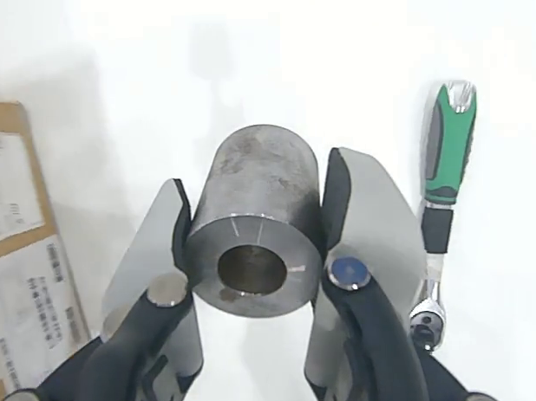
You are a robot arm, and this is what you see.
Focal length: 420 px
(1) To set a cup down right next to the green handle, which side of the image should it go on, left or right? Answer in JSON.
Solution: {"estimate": "right"}
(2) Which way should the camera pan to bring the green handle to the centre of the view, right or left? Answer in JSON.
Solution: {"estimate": "right"}
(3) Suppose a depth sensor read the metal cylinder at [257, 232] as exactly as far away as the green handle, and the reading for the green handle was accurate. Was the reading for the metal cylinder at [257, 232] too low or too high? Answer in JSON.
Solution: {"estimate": "too high"}
